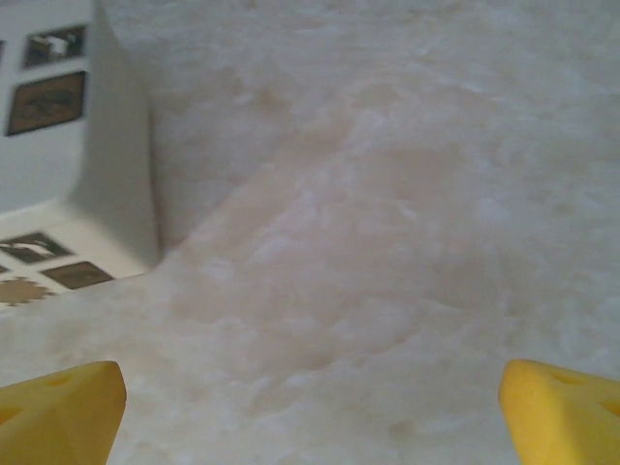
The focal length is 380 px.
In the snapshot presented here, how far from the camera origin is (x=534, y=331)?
0.195 meters

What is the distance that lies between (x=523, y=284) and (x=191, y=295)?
188 millimetres

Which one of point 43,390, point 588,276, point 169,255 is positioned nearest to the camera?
point 43,390

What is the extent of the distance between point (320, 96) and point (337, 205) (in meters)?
0.103

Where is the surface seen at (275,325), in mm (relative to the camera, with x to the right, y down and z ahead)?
(-19, 49, 211)

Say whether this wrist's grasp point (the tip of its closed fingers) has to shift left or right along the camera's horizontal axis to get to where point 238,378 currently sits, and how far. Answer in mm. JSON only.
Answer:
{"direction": "left", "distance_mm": 38}

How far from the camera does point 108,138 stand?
205mm

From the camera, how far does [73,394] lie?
75mm

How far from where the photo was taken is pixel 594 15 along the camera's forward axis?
30.7cm

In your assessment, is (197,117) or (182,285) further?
(197,117)

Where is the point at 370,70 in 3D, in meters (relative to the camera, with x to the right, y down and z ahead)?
(0.048, -0.133, 0.304)

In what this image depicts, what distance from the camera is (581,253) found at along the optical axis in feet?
0.695

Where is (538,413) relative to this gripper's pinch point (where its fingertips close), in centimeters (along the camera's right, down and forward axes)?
(4.8, 0.2, -1.3)

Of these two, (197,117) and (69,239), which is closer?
(69,239)

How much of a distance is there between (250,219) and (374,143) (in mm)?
101

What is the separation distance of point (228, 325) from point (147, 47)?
0.284 m

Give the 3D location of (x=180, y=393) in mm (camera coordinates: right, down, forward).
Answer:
(-68, 82, 198)

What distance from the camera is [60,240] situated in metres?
0.187

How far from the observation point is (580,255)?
212 mm

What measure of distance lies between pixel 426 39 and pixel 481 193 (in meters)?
0.158

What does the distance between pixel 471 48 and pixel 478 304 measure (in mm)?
216

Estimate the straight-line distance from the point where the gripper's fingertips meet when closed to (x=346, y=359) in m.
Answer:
0.110

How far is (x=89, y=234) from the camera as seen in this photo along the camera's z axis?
189 mm

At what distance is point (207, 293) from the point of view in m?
0.225

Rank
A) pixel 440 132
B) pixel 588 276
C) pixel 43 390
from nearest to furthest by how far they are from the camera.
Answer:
pixel 43 390
pixel 588 276
pixel 440 132

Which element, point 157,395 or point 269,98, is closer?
point 157,395

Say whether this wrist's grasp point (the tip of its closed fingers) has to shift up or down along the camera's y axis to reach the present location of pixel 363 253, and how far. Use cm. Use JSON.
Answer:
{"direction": "up", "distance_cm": 2.5}
